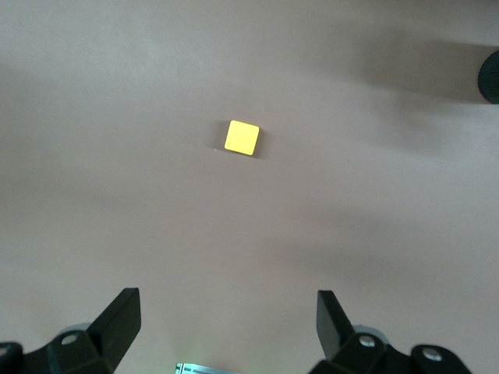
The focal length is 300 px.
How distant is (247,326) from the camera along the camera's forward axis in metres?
0.64

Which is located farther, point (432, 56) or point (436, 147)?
point (436, 147)

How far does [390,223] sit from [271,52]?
0.39 meters

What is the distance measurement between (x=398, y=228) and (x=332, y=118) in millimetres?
254

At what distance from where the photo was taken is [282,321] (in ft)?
2.10

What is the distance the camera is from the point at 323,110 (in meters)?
0.54

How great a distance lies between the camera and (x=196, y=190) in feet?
1.91

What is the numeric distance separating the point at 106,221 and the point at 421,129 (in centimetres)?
62.8

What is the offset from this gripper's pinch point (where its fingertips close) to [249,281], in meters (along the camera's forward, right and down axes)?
(0.456, 0.006, 0.133)

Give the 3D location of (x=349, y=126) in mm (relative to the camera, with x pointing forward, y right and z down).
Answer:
(549, 178, -114)

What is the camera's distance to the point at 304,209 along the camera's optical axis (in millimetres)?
585

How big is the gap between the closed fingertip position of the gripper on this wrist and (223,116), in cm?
43.3

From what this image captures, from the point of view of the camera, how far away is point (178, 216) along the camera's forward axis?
59.2cm

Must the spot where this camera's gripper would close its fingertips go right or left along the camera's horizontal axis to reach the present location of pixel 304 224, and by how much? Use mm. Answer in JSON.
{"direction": "right", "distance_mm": 113}

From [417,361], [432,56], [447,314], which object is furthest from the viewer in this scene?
[447,314]

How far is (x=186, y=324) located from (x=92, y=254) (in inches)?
9.64

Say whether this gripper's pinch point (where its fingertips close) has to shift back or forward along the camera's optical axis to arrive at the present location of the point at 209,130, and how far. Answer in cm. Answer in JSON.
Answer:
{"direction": "forward", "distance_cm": 39.3}

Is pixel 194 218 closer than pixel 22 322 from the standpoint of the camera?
Yes

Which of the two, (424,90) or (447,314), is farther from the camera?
(447,314)

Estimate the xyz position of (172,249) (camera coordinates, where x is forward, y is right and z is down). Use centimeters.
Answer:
(60.8, -15.9, 12.4)

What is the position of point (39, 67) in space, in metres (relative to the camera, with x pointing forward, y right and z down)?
(0.537, -0.380, -0.217)

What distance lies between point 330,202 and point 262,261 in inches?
7.02

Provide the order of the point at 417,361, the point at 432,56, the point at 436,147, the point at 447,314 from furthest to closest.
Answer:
1. the point at 447,314
2. the point at 436,147
3. the point at 432,56
4. the point at 417,361

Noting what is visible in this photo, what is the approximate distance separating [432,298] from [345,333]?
2.080ft

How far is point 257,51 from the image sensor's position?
525 mm

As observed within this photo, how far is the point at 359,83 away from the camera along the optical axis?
1.749 ft

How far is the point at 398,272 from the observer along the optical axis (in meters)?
0.61
